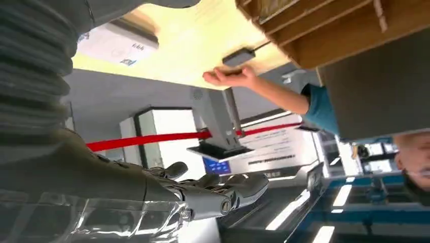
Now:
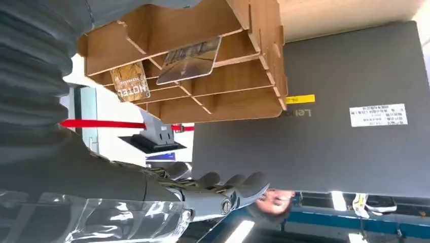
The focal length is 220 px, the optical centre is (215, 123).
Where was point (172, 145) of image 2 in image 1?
[239, 148]
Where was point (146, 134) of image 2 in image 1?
[214, 141]
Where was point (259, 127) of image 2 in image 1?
out of view
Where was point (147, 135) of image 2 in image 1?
[214, 142]
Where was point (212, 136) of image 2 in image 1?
[356, 80]
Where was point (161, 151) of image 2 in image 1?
[230, 156]
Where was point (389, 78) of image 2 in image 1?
out of view
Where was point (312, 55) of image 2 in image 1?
out of view
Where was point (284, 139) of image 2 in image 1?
out of view
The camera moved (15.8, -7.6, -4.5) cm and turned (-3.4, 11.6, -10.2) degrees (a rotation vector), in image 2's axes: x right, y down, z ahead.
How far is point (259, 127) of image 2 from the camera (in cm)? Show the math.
Match in image 1: out of view, so can't triangulate
Depth by eye ≈ 37.4 cm
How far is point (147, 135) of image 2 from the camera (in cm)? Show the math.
Match in image 1: (214, 142)
Lens distortion: small
Corrected for the turn = (214, 142) rotated by (3.4, -11.6, 10.2) degrees = (167, 125)
Shift in x = 167 - 147 = 20 px
Pixels from centre = 167 - 215 = -48 px
Depth = (focal length · move right - pixels from centre · move ahead) / shift = (220 · 15.8 - (-48) · (-4.5)) / 20 = (3476 - 216) / 20 = 3260 / 20 = 163.0 cm
